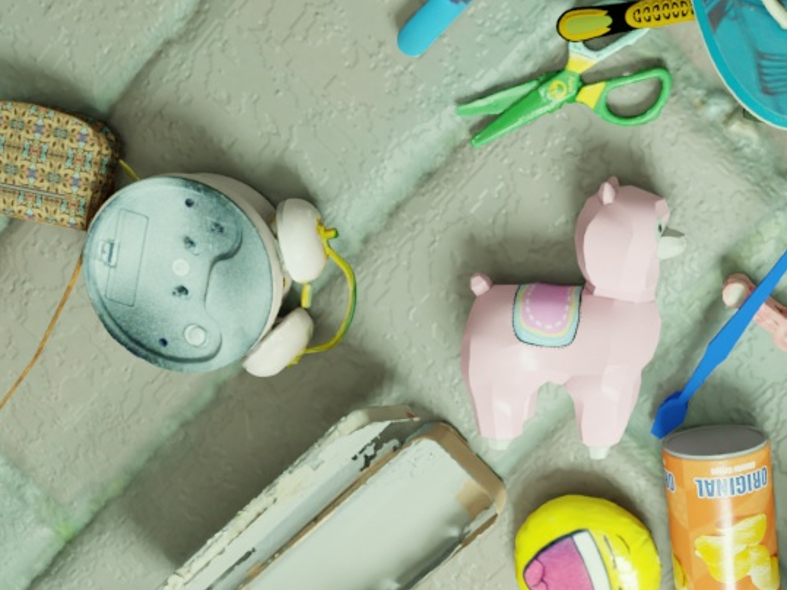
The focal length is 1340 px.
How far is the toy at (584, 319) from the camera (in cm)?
76.8
